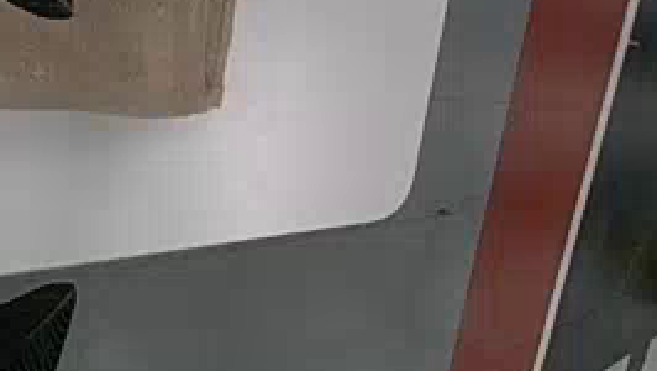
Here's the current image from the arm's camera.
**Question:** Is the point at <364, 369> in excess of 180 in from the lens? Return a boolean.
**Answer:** False

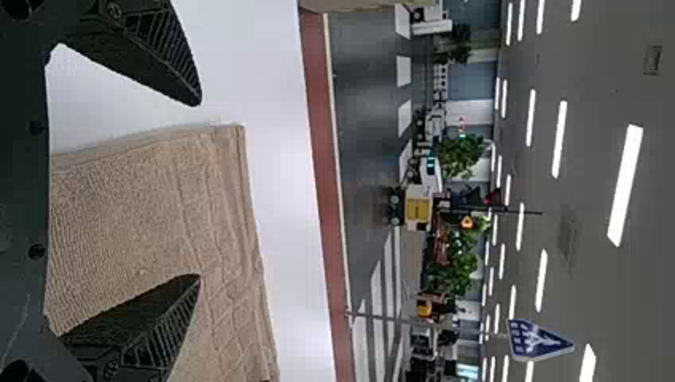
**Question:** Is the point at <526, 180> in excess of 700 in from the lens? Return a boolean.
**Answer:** False

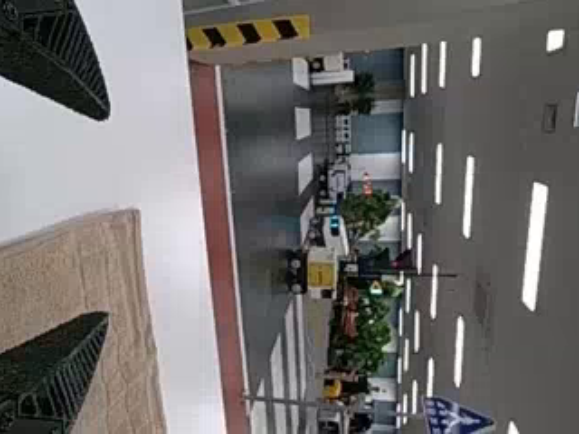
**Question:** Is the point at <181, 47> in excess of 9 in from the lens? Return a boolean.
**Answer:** True

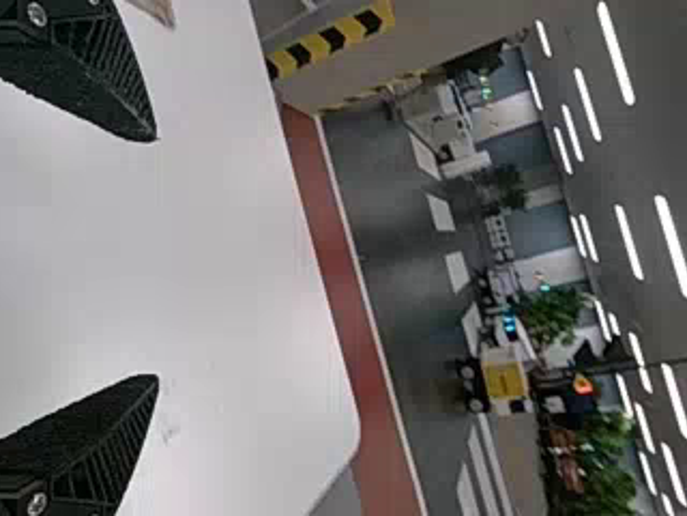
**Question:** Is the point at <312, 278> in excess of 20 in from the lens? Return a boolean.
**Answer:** True

